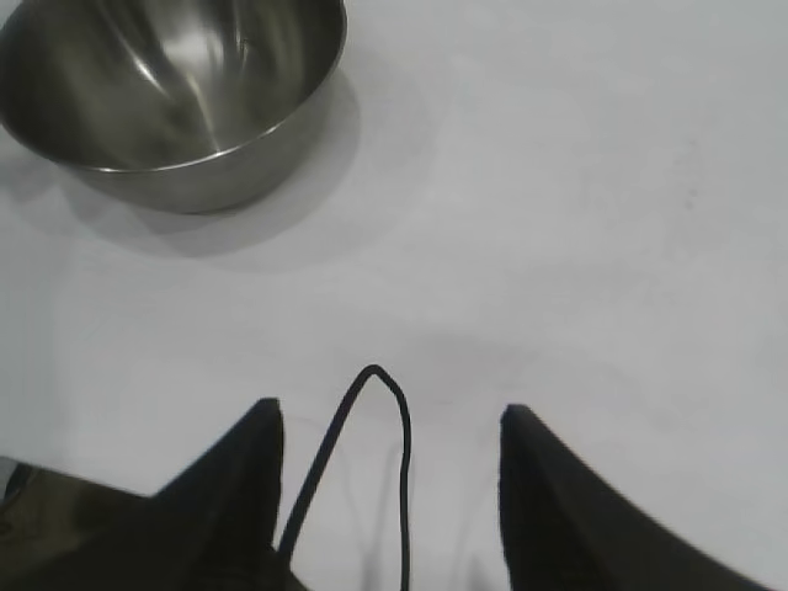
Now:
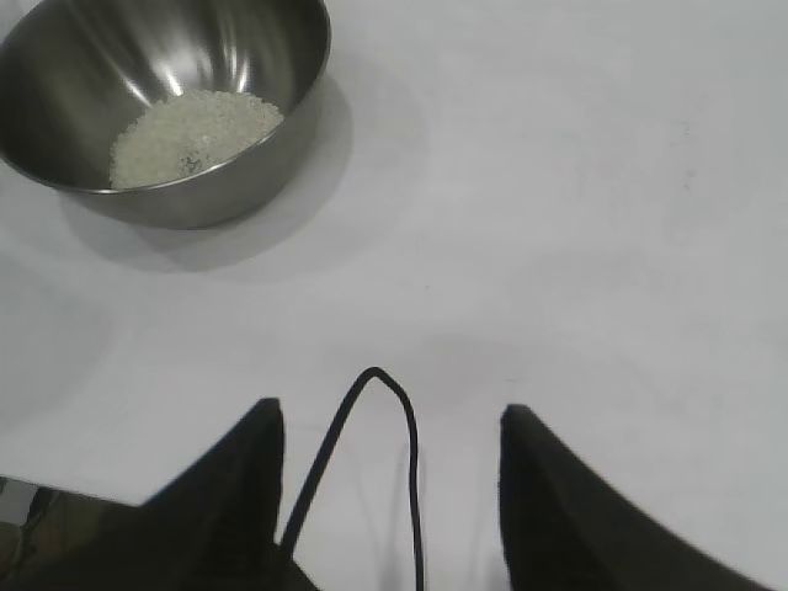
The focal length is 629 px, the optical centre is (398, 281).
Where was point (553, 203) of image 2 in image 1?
[558, 211]
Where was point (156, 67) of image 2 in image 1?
[168, 48]
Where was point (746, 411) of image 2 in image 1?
[740, 431]
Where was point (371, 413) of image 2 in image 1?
[365, 409]
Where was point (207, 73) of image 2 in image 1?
[218, 58]
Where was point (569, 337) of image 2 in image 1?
[567, 346]
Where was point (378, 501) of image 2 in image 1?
[366, 499]
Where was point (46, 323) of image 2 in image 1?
[39, 299]
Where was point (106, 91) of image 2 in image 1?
[115, 69]
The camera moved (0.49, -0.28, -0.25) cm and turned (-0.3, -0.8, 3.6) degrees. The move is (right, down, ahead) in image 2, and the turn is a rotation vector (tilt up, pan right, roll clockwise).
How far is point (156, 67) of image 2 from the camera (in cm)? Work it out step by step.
Match in image 1: (168, 48)
Lens distortion: small
Corrected for the turn = (168, 48) rotated by (0.3, 0.8, -3.6) degrees = (163, 60)
Disparity in x = 163 - 156 = 7 px, too small to triangulate
Estimated depth ≈ 42.8 cm
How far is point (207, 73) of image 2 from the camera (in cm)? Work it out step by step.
Match in image 1: (218, 58)
Lens distortion: small
Corrected for the turn = (218, 58) rotated by (0.3, 0.8, -3.6) degrees = (213, 67)
Disparity in x = 213 - 207 = 6 px, too small to triangulate
Estimated depth ≈ 43.5 cm
